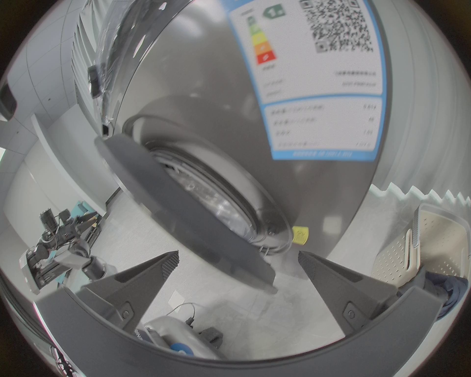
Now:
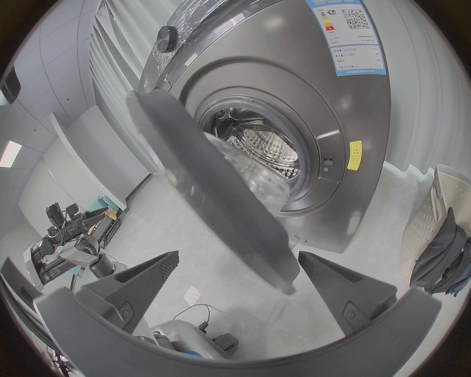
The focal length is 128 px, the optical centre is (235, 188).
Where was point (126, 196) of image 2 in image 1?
[106, 200]
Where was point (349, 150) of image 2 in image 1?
[293, 232]
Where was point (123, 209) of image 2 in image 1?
[102, 215]
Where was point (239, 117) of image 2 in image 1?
hidden
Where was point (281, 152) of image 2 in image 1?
hidden
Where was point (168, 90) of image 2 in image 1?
[113, 130]
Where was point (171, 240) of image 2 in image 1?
[149, 252]
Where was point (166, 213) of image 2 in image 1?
[144, 222]
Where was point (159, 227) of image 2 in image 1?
[138, 237]
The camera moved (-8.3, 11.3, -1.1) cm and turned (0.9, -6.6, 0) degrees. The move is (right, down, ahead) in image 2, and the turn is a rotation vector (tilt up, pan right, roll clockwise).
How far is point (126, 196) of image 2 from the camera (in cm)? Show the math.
In image 1: (106, 200)
Lens distortion: too large to triangulate
Depth by eye ≈ 222.7 cm
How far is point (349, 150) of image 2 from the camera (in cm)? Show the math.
In image 1: (293, 232)
Lens distortion: too large to triangulate
Depth by eye ≈ 14.9 cm
